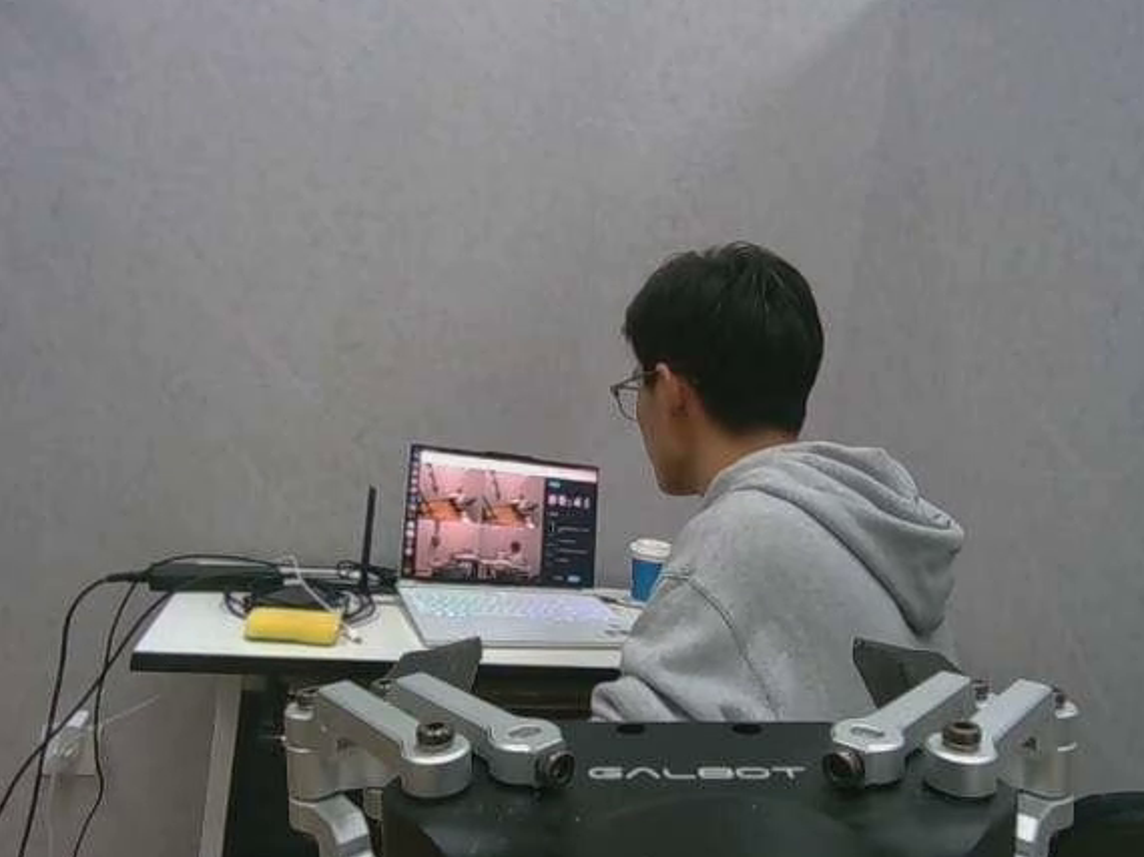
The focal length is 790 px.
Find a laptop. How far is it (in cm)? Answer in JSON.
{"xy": [498, 518], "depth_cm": 135.6}
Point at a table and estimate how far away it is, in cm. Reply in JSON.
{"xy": [219, 633], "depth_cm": 99.6}
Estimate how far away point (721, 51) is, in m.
1.615
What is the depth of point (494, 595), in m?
1.307
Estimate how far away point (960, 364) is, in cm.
145.3
